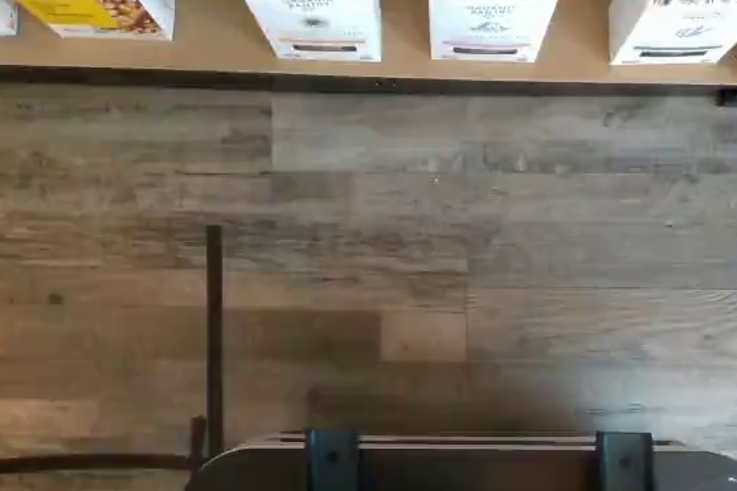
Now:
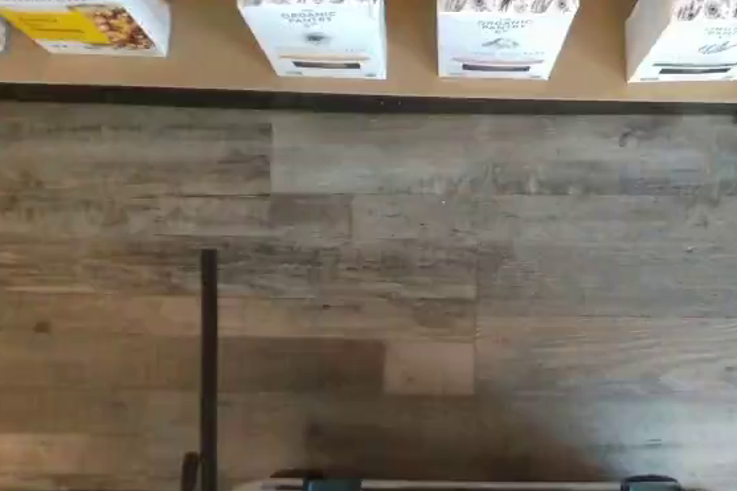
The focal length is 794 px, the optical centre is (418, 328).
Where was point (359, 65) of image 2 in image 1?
[355, 48]
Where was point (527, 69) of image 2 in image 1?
[514, 52]
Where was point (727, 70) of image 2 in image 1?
[703, 53]
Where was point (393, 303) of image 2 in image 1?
[389, 276]
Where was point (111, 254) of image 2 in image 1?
[121, 230]
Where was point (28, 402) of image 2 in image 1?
[43, 370]
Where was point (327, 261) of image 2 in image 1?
[326, 236]
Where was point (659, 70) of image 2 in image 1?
[640, 53]
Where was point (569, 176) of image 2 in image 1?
[556, 155]
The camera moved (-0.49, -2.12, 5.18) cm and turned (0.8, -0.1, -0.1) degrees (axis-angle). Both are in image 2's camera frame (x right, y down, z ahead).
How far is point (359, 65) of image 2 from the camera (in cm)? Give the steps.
Same point in image 1: (355, 48)
Lens distortion: small
With the camera's turn undone = (355, 48) rotated by (-0.8, 0.1, 0.1) degrees = (357, 60)
Shift in y = 60 - 65 = -5 px, too small to triangulate
Depth ≈ 83.8 cm
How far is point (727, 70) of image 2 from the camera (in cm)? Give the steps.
Same point in image 1: (703, 53)
Lens distortion: small
With the camera's turn undone = (703, 53) rotated by (-0.8, 0.1, 0.1) degrees = (704, 66)
Shift in x = 704 - 727 = -23 px
Pixels from centre = 704 - 418 = 286 px
Depth = (focal length × move right - pixels from centre × move ahead) / shift = (794 × (-0.49) - 286 × 5.18) / (-23) = (-389.06 - 1481.48) / (-23) = -1870.54 / (-23) = 81.3 cm
